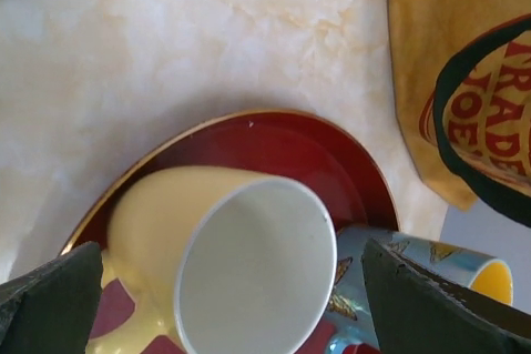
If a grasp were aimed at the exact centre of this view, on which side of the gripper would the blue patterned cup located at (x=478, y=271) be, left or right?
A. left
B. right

B.

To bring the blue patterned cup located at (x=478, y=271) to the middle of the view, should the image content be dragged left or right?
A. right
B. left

B.

